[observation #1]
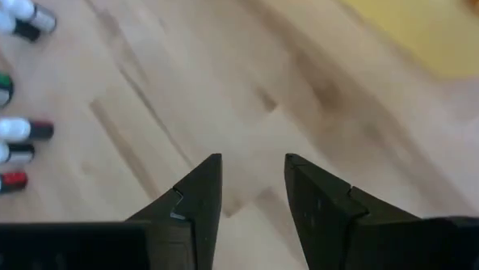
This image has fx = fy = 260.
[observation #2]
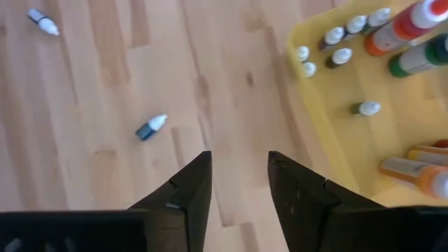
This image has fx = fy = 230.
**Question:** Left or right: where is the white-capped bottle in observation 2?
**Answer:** right

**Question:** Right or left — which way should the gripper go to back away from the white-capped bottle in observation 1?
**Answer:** right

